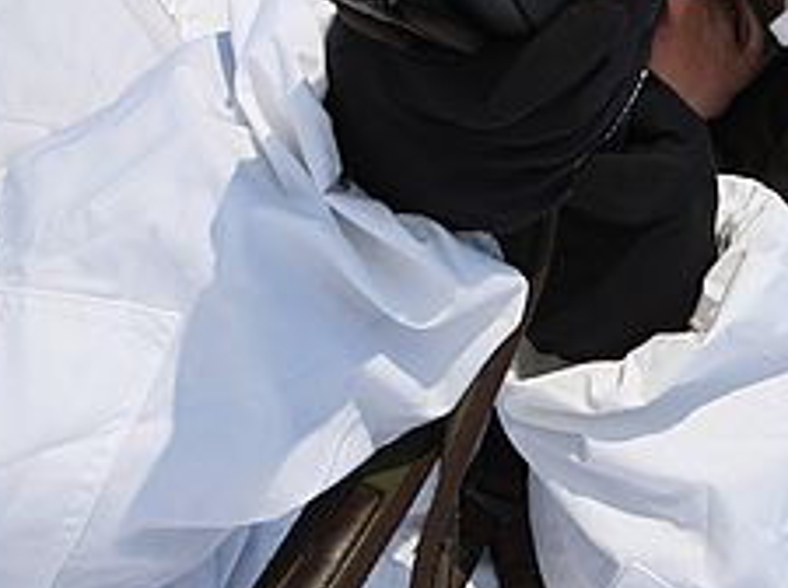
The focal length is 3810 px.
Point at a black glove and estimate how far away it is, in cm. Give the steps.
Position in the image: (492, 110)
Edge pixels: (341, 159), (646, 54)
Size in pixels = sqrt((646 - 341)^2 + (159 - 54)^2) = 323 px
Physical size ≈ 12.1 cm
Depth = focal length * physical size / size in pixels = 3810 * 12.1 / 323 = 142.7 cm
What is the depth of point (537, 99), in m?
1.41
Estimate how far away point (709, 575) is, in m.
1.72
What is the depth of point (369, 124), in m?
1.45
